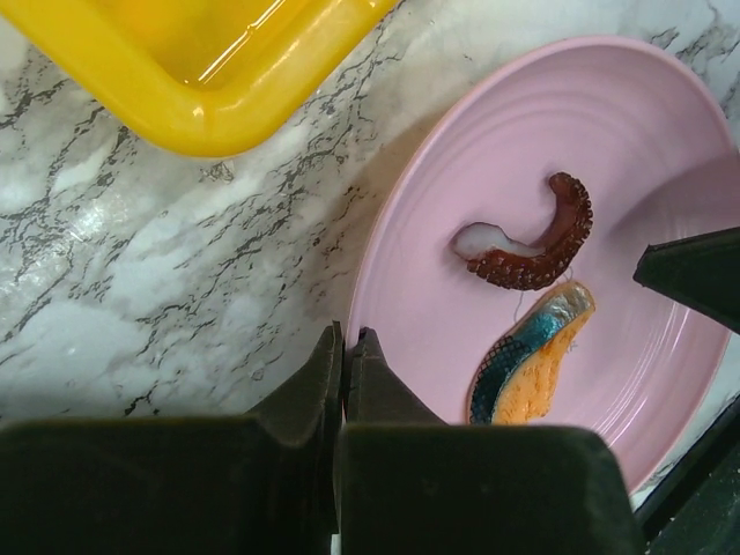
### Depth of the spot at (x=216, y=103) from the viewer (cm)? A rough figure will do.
8cm

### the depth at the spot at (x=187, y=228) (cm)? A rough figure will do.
14cm

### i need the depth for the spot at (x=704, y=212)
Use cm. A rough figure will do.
20cm

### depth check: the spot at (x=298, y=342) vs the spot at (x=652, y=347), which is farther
the spot at (x=652, y=347)

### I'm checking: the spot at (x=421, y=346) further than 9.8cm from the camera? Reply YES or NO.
YES

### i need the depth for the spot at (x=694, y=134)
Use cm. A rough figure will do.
18cm

